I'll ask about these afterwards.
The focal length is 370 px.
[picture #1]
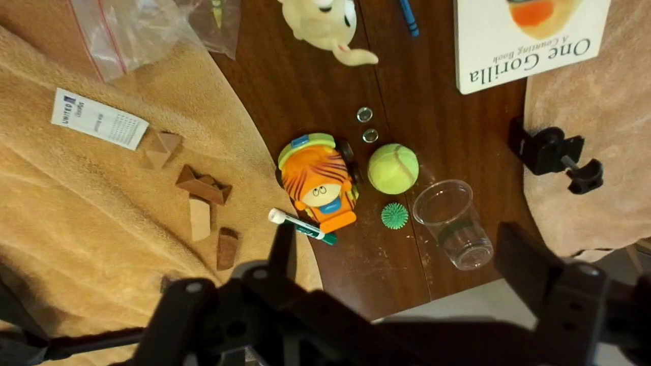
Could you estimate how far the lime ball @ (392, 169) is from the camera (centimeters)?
43.9
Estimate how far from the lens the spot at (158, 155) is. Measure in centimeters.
39.6
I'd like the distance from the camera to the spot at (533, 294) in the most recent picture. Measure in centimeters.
13.1
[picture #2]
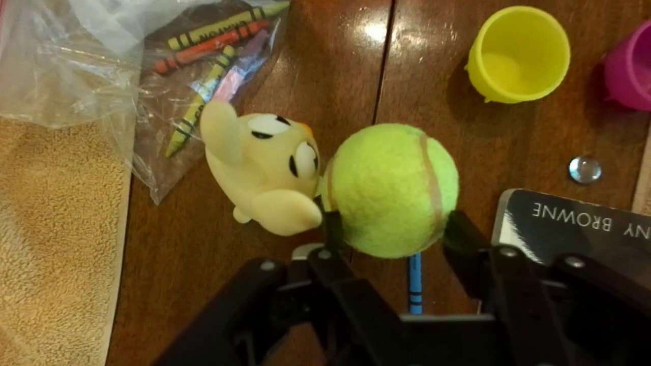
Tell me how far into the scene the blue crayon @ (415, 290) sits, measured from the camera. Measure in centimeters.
25.0
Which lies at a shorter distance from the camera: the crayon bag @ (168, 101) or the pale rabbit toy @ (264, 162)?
pale rabbit toy
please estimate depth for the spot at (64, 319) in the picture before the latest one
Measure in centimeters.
56.6
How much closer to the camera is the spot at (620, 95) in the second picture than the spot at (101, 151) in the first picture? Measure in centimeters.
16.1
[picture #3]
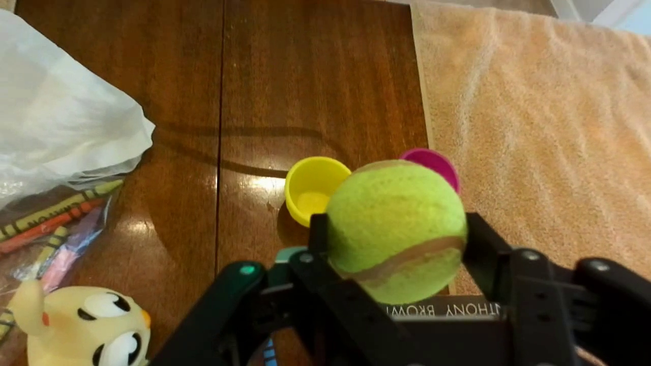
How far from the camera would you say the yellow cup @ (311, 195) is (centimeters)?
32.0
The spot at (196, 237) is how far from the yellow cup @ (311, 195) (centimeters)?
9.8
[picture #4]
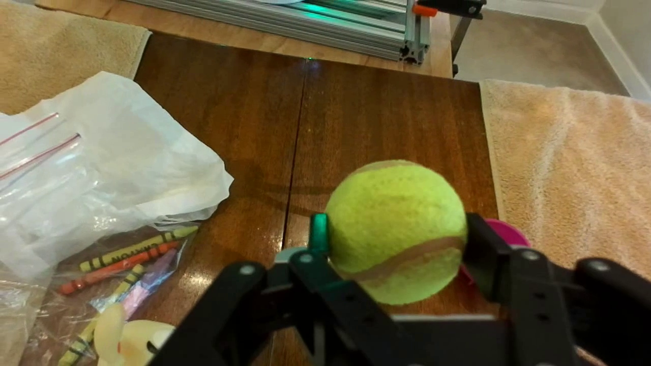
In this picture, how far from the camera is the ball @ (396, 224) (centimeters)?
13.6
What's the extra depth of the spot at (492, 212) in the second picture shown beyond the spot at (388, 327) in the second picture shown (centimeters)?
17.5
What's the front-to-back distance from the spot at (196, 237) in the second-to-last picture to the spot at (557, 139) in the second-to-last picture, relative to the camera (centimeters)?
12.4
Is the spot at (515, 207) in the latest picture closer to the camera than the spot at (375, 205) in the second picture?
No.
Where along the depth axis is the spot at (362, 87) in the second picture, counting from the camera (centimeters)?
25.8
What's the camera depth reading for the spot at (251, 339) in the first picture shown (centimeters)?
11.5
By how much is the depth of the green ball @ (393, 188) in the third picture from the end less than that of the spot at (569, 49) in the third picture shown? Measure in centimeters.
33.5
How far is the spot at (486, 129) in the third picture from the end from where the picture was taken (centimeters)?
26.1
